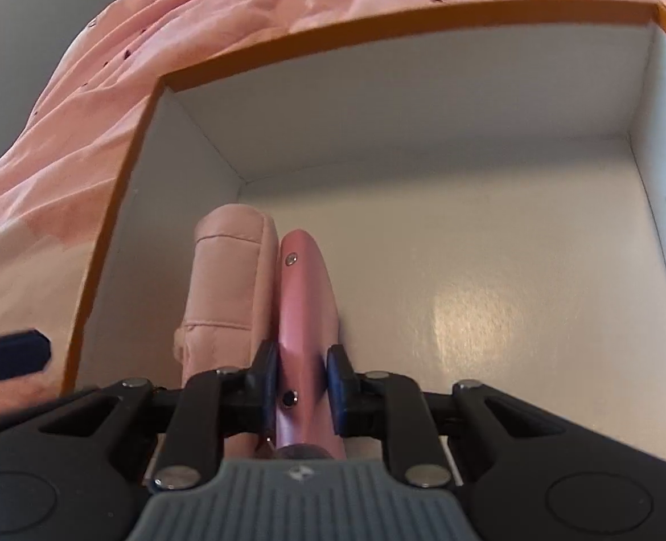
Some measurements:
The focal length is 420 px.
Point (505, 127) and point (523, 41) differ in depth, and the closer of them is point (523, 41).
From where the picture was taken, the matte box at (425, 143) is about 27 centimeters away.
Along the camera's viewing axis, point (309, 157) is 29 centimeters out.
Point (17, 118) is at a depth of 109 centimeters.
